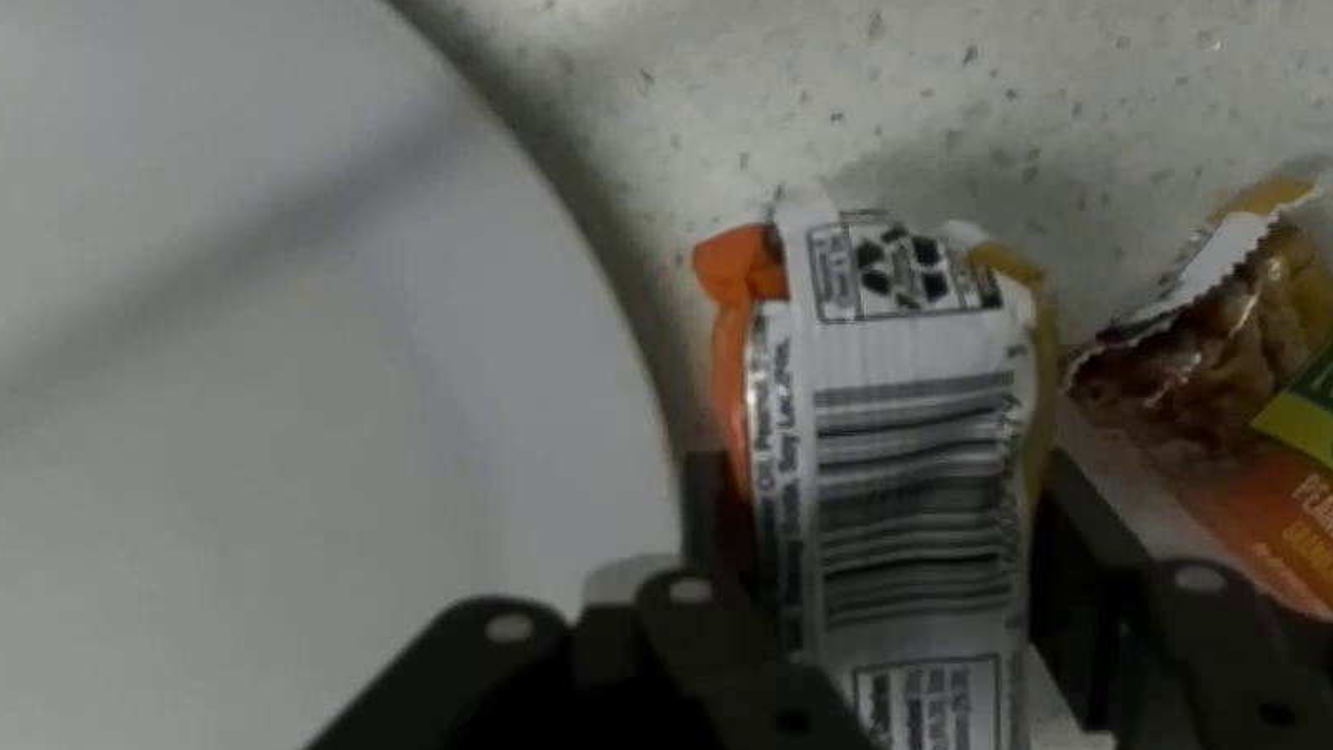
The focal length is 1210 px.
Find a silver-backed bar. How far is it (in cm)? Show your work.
Pixel: (909, 444)
Opposite edges: (749, 489), (1031, 507)
Size in the image = √((1031 − 749)² + (507 − 489)²) = 283 px
Physical size ≈ 3.5 cm
Distance = focal length × physical size / size in the image = 1210 × 3.5 / 283 = 15.0 cm
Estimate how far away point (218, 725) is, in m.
0.23
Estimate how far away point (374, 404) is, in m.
0.21
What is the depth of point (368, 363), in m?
0.20
